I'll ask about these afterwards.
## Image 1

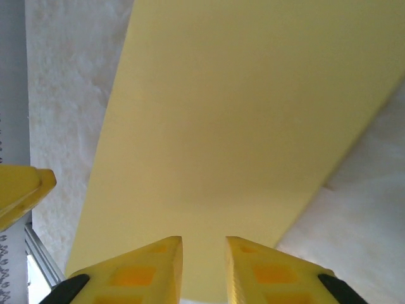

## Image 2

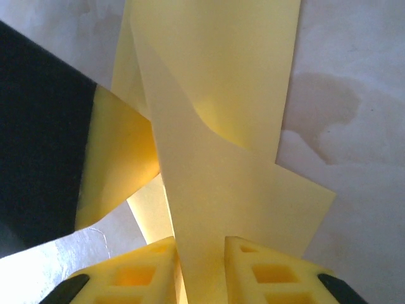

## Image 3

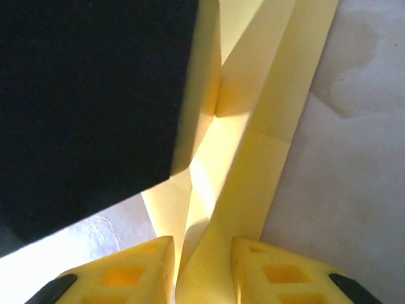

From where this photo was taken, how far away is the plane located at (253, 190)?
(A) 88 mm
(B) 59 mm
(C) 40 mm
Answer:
(A)
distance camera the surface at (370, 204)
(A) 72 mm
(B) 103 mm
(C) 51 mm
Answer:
(A)
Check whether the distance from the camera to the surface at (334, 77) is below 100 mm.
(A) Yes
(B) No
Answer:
(A)
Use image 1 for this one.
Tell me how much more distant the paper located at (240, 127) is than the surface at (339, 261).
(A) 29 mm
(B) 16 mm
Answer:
(A)
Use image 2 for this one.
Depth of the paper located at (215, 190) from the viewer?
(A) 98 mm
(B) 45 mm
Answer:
(A)
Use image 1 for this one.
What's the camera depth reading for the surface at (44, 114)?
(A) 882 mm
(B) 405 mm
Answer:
(B)
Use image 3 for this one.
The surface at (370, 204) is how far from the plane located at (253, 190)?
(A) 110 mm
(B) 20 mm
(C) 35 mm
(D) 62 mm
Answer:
(C)
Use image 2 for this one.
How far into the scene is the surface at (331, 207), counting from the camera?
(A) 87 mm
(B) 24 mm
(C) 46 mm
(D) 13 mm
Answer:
(A)
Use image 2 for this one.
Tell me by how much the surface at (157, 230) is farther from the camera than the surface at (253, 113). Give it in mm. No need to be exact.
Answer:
22 mm
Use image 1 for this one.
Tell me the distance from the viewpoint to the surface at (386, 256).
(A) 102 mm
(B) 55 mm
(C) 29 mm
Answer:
(A)
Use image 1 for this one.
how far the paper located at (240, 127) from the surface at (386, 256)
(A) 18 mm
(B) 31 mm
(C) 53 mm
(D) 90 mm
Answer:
(D)
